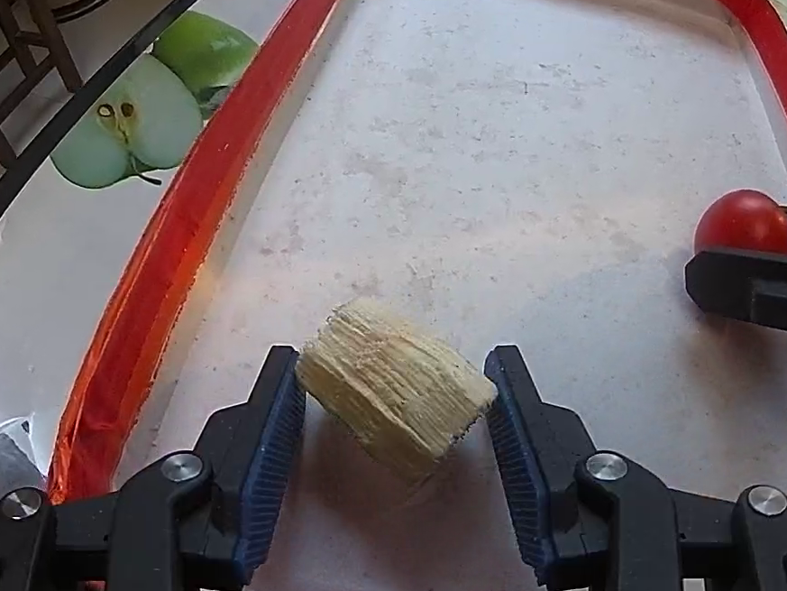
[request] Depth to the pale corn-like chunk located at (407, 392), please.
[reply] 10.1 cm
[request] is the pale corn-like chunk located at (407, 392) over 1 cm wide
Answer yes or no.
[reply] yes
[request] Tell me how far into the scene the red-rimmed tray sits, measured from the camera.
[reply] 10.9 cm
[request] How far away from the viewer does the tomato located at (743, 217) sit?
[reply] 13.6 cm
